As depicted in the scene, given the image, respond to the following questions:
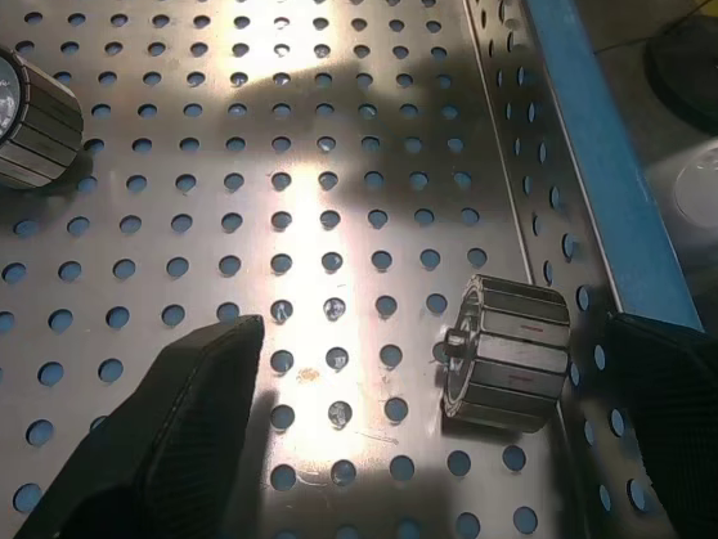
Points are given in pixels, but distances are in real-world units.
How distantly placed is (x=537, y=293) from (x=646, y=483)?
0.153 feet

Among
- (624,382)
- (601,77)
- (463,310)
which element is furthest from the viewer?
(601,77)

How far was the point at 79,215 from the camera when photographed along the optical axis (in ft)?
0.52

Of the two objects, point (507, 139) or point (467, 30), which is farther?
point (467, 30)

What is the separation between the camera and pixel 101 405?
0.13m

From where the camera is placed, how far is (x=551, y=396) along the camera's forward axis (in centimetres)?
11.1

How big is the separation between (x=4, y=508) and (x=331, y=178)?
126mm

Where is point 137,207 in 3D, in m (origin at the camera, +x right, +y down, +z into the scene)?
(-0.068, -0.019, 0.159)

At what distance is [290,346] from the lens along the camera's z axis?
5.57 inches

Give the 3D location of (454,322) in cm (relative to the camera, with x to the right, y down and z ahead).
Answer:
(2.8, 1.5, 14.5)

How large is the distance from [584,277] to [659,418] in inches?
2.02

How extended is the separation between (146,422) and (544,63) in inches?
5.71

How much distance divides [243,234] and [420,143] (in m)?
0.07

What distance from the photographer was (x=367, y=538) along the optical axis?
0.12 m

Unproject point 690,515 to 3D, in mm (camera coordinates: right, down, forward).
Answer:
(49, 36, 70)

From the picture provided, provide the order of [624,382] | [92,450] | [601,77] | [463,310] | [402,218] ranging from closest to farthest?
[92,450], [624,382], [463,310], [402,218], [601,77]

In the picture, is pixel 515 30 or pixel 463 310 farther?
pixel 515 30

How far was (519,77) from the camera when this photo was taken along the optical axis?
16.3 centimetres

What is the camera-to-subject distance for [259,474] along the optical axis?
0.417 ft

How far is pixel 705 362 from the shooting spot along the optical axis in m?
0.07

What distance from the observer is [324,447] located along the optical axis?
130 millimetres

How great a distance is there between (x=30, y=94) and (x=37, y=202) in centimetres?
3.4

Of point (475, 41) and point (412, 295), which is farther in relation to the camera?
point (475, 41)
